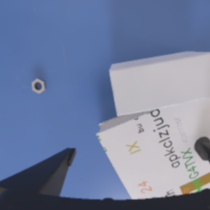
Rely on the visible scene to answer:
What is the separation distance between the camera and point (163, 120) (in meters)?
0.161

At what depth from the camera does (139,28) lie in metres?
0.164

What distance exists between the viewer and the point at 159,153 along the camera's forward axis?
0.170 m

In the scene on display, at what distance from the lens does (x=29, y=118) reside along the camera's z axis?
7.69 inches

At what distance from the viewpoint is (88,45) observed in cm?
17.1

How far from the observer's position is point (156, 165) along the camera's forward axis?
174mm

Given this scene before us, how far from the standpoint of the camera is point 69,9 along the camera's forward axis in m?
0.163

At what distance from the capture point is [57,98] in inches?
7.36
